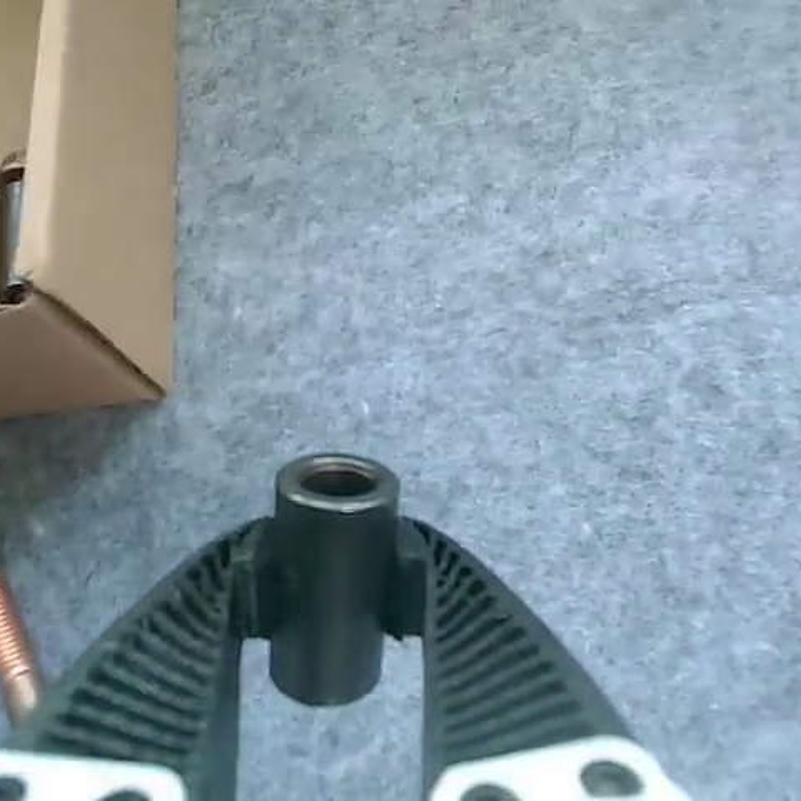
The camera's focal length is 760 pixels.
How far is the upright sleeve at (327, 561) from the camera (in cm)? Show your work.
Physical size ≈ 3.9 cm
Edge pixels: (321, 704), (332, 454)
Apparent size = √((332 − 321)² + (704 − 454)²) = 250 px
Distance from the camera = focal length × physical size / apparent size = 760 × 3.9 / 250 = 11.9 cm
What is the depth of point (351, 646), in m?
0.116
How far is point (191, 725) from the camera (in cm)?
8.2
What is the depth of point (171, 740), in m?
0.080
